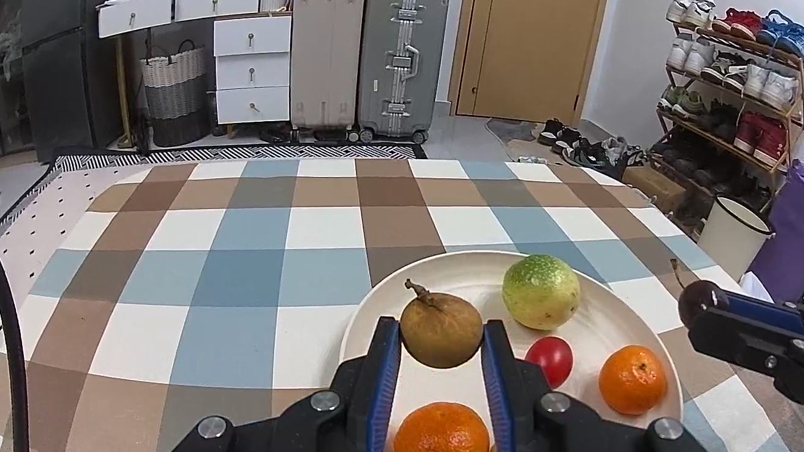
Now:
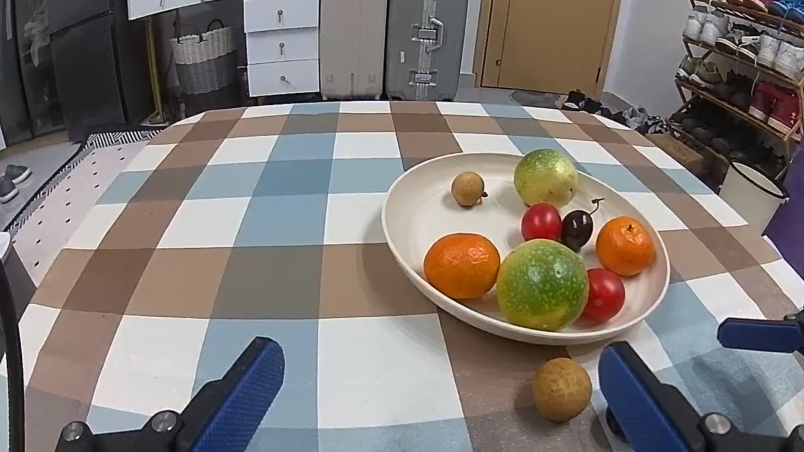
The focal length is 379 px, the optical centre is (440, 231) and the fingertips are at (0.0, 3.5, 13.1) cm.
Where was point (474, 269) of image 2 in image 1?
out of view
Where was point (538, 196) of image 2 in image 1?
[533, 319]
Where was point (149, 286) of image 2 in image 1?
[84, 426]
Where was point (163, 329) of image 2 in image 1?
out of view
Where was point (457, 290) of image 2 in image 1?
out of view
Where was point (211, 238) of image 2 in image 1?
[146, 363]
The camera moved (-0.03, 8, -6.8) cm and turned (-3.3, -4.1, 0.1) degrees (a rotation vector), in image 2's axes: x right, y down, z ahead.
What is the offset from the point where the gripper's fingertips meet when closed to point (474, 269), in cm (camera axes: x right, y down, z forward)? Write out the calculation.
Same point in image 1: out of view, so can't triangulate
Depth ≈ 24.2 cm
Right of the camera = (x - centre x) · depth / focal length = (474 - 440) · 24.2 / 379 = 2.2 cm
Down from the camera = (y - centre y) · depth / focal length = (269 - 231) · 24.2 / 379 = 2.4 cm
From the fingertips = (right, down, depth) - fingertips = (2.2, 2.4, 24.2) - (0.0, 3.5, 13.1) = (2.2, -1.1, 11.1) cm
Would the fingertips close on that exact spot? no
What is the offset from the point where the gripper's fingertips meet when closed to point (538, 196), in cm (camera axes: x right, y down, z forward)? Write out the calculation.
Same point in image 1: (533, 319)
Lens distortion: small
Without the rotation = (533, 319) rotated by (3.3, 4.1, -0.1) degrees = (561, 298)
Disparity in y = 298 - 196 = 102 px
Pixels from centre = 298 - 231 = 67 px
Depth = (focal length · move down - pixels from centre · move ahead) / disparity = (379 · 8 - 67 · (-6.8)) / 102 = (3032 - (-455.6)) / 102 = 3487.6 / 102 = 34.2 cm
Right of the camera ≈ 9.1 cm
Down from the camera ≈ -3.2 cm
From the fingertips = (right, down, depth) - fingertips = (9.1, -3.2, 34.2) - (0.0, 3.5, 13.1) = (9.1, -6.7, 21.1) cm
Would the fingertips close on that exact spot? no
